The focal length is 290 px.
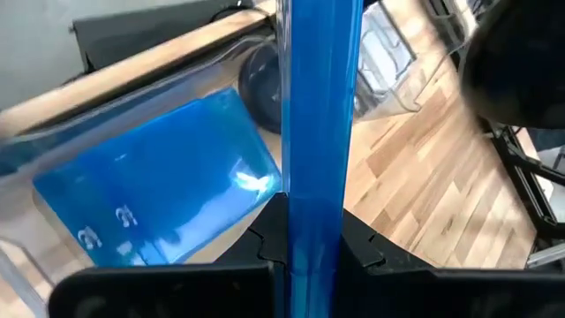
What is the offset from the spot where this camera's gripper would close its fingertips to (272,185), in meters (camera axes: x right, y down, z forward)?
(-0.025, 0.010, 0.243)

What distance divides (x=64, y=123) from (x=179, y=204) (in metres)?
0.13

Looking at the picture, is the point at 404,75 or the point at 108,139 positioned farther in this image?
the point at 404,75

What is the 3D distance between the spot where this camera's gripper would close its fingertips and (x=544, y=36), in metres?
0.20

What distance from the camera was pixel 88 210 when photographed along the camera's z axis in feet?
0.88

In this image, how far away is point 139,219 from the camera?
0.29 metres

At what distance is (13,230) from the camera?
25.0 centimetres

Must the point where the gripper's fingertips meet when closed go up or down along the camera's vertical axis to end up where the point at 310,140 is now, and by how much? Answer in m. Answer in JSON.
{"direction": "up", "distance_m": 0.024}

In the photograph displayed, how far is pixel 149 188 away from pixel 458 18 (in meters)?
0.76

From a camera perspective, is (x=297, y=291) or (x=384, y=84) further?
(x=384, y=84)

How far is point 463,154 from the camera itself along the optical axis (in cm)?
62.2

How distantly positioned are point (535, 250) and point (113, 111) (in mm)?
970

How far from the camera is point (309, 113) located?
63mm

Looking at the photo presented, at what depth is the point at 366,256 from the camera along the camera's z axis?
0.06 meters

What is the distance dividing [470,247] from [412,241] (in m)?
0.19

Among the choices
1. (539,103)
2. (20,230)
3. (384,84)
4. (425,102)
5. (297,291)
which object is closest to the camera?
(297,291)

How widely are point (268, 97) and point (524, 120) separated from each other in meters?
0.26

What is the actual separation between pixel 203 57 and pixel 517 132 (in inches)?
30.01

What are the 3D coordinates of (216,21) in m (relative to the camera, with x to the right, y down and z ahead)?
(-0.088, -0.182, 0.370)

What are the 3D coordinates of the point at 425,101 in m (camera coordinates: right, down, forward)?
(0.287, -0.123, 0.580)

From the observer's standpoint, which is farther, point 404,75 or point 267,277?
point 404,75

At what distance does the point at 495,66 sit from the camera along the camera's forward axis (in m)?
0.21

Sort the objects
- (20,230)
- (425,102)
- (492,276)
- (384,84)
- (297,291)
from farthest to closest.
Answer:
(425,102) → (384,84) → (20,230) → (297,291) → (492,276)

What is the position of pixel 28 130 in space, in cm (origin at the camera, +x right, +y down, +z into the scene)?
(-23.2, -2.8, 25.6)

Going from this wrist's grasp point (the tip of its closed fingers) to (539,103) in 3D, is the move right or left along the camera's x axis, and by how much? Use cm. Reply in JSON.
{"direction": "right", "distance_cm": 17.3}

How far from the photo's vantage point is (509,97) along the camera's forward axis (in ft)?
0.70

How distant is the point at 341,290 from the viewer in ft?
0.24
